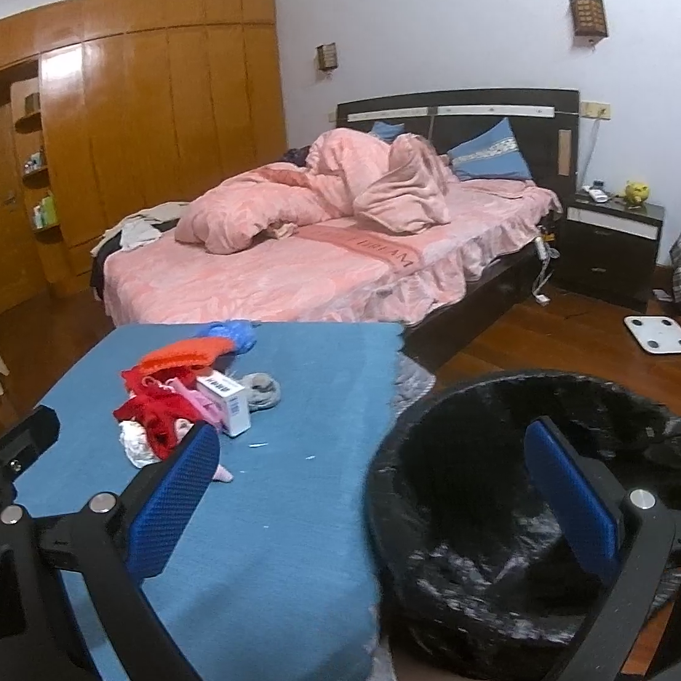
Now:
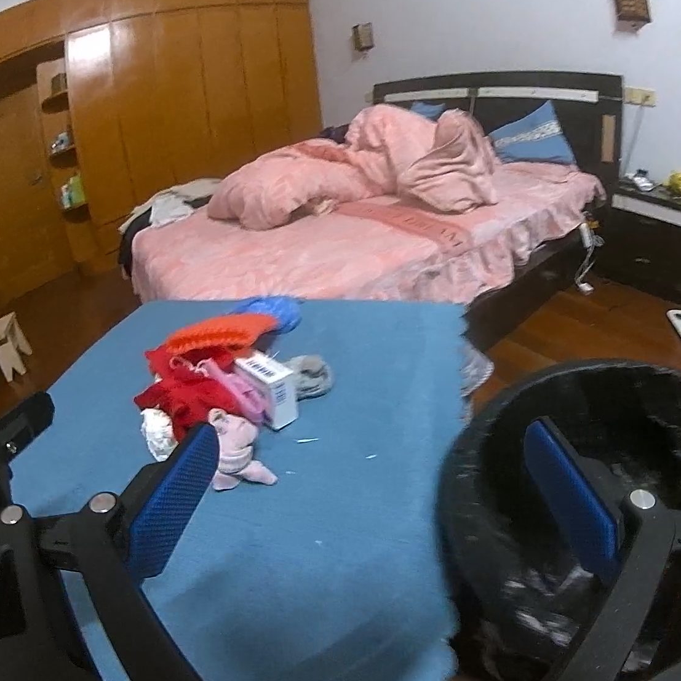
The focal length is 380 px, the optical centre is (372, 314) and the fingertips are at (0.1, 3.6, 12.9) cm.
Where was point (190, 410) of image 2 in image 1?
[160, 420]
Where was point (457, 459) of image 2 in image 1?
[380, 458]
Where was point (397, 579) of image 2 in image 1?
[329, 557]
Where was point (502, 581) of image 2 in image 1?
[409, 555]
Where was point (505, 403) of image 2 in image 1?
[426, 411]
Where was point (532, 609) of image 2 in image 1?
[432, 579]
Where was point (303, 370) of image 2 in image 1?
[254, 386]
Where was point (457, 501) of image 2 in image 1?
[377, 492]
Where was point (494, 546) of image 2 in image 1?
[403, 528]
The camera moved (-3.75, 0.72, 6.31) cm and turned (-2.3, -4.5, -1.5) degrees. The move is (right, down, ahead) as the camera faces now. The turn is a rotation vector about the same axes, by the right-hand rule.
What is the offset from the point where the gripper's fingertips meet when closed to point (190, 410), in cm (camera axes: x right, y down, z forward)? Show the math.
Match in image 1: (160, 420)
Lens distortion: too large to triangulate
Depth ≈ 29.2 cm
Right of the camera ≈ -15.6 cm
Down from the camera ≈ 8.2 cm
From the fingertips = (right, down, depth) − fingertips = (-15.6, 8.2, 29.2) − (0.1, 3.6, 12.9) = (-15.7, 4.6, 16.3) cm
Is that point where the fingertips would close? no
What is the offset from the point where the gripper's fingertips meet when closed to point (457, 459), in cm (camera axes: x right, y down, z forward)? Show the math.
Match in image 1: (380, 458)
Lens distortion: too large to triangulate
Depth ≈ 28.0 cm
Right of the camera ≈ 6.7 cm
Down from the camera ≈ 11.5 cm
From the fingertips = (right, down, depth) − fingertips = (6.7, 11.5, 28.0) − (0.1, 3.6, 12.9) = (6.6, 7.9, 15.1) cm
Is that point where the fingertips would close? no
